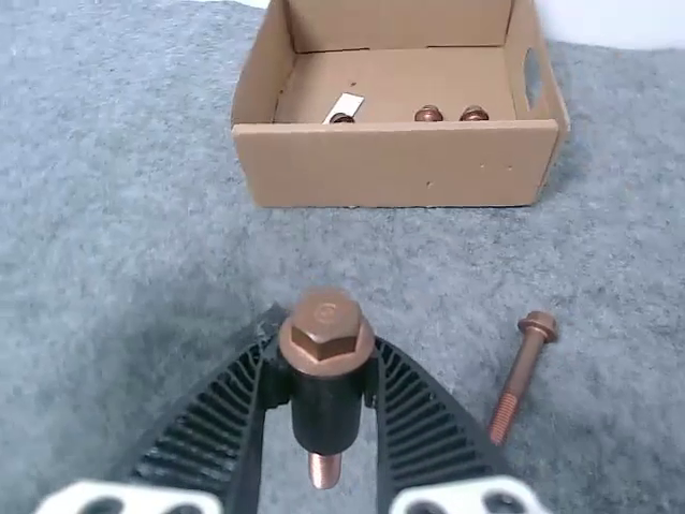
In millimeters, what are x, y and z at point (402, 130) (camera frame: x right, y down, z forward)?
(32, -68, 263)

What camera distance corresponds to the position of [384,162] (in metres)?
0.28

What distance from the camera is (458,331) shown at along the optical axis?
0.880ft

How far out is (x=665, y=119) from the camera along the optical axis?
343 mm

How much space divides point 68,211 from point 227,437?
30.2cm

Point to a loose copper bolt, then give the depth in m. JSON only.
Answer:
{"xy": [520, 370], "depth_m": 0.244}

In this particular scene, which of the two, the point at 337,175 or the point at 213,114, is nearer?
the point at 337,175

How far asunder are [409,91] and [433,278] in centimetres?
16.6

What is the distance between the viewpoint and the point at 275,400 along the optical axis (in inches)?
4.55

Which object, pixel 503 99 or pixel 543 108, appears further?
pixel 503 99

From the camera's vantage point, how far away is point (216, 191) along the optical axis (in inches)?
13.16

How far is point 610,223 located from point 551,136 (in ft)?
0.26

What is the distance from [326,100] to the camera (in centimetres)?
37.7

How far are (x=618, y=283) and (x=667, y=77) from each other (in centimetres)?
19.7

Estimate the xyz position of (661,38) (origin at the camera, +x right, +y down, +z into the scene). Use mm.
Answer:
(256, -176, 390)

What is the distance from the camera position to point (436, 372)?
0.26 metres

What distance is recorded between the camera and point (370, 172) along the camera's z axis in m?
0.29

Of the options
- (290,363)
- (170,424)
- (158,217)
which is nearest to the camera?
(170,424)
